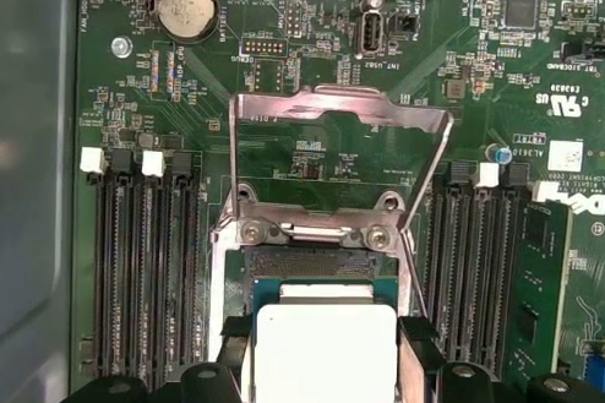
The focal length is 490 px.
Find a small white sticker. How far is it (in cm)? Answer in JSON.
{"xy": [566, 153], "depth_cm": 18.6}
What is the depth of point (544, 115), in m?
0.185
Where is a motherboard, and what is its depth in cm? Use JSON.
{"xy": [496, 126], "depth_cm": 18.4}
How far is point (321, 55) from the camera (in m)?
0.180
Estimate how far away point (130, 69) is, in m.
0.179
